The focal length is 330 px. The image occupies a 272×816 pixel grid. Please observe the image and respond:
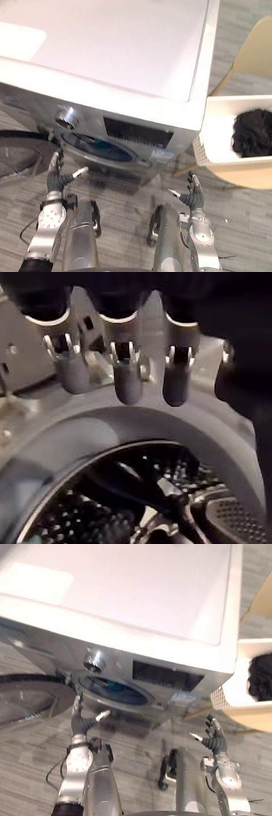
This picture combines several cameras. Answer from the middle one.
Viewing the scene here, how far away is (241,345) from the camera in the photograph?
0.063 m

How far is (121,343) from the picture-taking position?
0.156 meters

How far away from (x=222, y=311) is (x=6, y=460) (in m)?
0.328

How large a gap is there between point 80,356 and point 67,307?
5.5cm

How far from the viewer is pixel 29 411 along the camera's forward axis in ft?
1.177

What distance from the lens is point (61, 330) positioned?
144mm

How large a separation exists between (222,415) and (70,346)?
0.138 meters

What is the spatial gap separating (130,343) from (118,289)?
71 millimetres

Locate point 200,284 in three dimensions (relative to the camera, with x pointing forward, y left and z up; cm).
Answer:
(6.8, -1.3, 2.4)

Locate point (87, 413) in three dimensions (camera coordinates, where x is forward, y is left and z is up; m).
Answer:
(0.333, 0.045, -0.007)

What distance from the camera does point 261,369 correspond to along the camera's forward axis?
62mm

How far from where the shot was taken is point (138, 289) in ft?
0.275

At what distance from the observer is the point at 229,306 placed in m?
0.063

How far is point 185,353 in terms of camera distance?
14.9cm

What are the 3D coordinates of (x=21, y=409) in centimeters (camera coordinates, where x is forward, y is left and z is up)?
(36.3, 11.2, -0.3)

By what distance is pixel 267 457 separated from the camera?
0.066 metres
